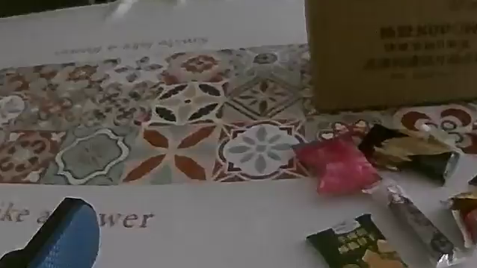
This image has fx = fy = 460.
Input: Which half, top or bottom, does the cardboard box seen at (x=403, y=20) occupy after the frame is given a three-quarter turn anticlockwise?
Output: bottom
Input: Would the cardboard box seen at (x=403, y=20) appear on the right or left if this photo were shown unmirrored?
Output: right
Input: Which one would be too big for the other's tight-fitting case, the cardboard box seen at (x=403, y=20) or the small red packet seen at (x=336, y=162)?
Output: the cardboard box
